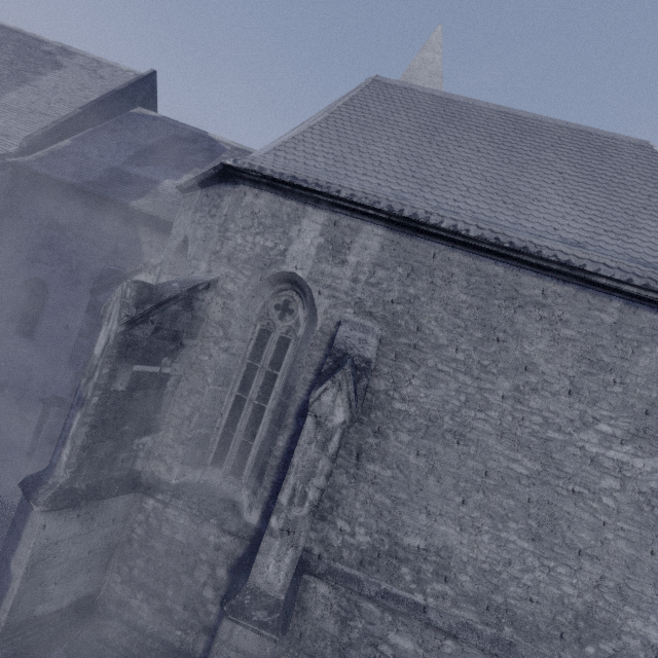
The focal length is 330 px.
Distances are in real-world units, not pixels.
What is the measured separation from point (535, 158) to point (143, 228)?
34.9 ft

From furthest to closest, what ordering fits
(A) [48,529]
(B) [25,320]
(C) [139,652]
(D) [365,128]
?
(B) [25,320] → (D) [365,128] → (C) [139,652] → (A) [48,529]

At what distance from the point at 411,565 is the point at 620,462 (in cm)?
324

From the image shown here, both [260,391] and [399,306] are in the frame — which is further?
[260,391]

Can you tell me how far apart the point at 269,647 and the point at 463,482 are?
3129 mm

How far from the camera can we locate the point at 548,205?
5.69m

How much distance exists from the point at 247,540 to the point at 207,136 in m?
14.8

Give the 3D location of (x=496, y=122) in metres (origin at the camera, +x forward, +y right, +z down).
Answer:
(7.51, 3.81, -4.70)

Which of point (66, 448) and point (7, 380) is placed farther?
point (7, 380)

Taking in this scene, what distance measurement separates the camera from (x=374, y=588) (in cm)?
475

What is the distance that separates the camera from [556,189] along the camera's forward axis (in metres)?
6.06

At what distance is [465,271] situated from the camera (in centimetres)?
493

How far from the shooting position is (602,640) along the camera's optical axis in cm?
441

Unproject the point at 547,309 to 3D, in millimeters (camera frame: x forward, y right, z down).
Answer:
(4738, 3147, -274)

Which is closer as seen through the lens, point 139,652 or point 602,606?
point 602,606

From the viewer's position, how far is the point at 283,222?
17.6 ft

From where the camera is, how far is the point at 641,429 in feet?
14.7

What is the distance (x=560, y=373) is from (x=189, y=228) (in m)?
6.74

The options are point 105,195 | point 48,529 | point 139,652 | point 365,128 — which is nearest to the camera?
point 48,529

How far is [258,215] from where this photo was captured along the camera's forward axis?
5434 mm

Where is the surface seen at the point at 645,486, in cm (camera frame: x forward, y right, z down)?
(445, 427, 213)

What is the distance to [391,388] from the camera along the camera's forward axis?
498 cm

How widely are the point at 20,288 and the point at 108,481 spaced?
906 centimetres
